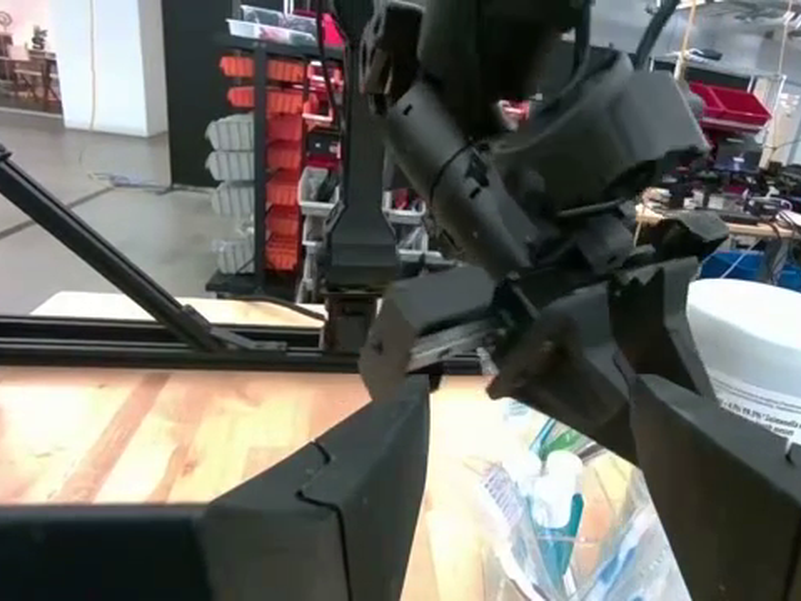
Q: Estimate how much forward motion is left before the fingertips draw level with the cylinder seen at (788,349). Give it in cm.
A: 14.3 centimetres.
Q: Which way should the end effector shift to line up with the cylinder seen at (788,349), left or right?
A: Right.
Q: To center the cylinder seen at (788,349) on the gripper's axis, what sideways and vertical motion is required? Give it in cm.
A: 14.1 centimetres to the right; 5.8 centimetres down.
